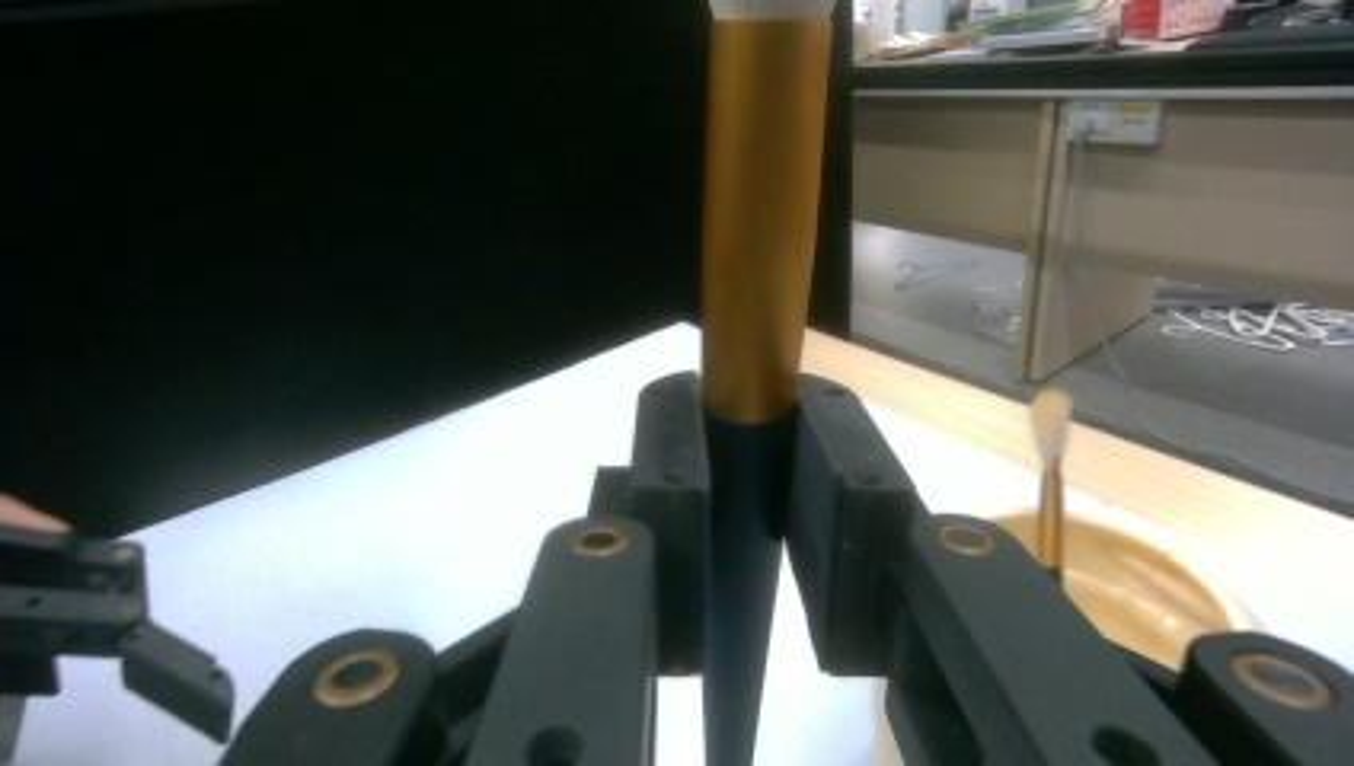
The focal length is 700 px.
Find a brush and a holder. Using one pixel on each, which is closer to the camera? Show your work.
Brush: pixel (768, 209), depth ≈ 8.2 cm
Holder: pixel (1125, 592), depth ≈ 22.2 cm
Compare the depths: 8.2 < 22.2
Closer to the camera: brush
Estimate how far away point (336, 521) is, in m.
0.44
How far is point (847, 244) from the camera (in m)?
1.38
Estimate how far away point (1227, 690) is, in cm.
5.3
